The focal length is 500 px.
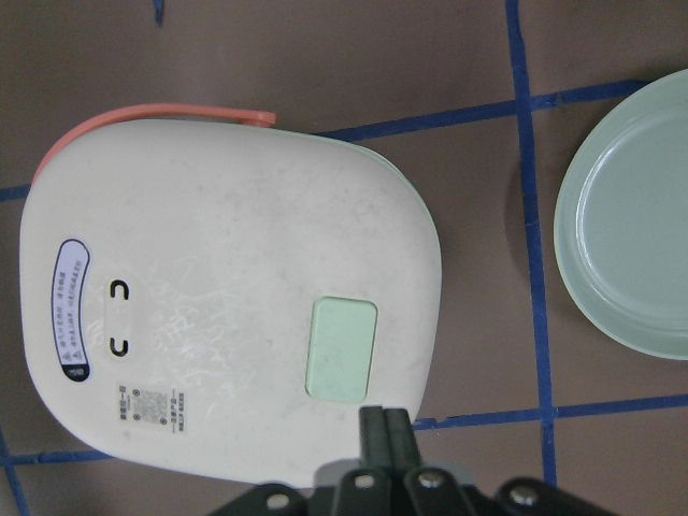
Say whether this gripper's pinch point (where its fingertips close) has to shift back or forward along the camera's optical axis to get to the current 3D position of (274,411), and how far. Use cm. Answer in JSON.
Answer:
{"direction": "forward", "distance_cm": 5.1}

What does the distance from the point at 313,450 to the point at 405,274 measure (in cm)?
8.7

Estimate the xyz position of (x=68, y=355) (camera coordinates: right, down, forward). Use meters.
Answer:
(-0.122, 0.043, 0.214)

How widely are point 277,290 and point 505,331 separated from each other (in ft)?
0.795

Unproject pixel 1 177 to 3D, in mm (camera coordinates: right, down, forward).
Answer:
(-281, -62, 398)

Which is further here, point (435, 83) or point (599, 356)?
point (599, 356)

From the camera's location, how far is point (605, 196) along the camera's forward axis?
34.2 cm

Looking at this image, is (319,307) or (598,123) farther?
(598,123)

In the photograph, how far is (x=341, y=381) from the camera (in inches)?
8.08

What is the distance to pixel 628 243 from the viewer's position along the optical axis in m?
0.349

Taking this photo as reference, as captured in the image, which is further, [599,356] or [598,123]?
[599,356]

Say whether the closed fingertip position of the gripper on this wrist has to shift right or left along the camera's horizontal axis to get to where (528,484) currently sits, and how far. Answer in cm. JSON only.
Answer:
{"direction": "right", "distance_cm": 2.8}

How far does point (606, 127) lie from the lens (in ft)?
1.067

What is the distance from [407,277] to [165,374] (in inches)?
4.35

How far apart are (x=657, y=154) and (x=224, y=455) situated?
0.327 metres

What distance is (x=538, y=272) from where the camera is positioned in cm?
37.1

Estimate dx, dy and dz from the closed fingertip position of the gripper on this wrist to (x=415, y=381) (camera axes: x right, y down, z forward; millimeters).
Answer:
(17, -6, 52)

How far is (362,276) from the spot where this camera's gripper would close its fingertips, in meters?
0.063

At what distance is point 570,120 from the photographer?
0.346 metres

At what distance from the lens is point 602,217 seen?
1.134ft

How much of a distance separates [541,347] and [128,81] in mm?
373

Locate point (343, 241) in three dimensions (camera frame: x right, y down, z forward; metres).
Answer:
(-0.003, -0.005, 0.194)

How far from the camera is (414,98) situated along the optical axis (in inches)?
13.87

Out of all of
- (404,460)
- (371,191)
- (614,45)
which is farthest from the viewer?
(614,45)

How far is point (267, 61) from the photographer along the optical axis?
14.05 inches

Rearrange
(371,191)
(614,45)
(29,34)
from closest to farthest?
(371,191)
(614,45)
(29,34)

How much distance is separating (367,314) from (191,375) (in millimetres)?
79
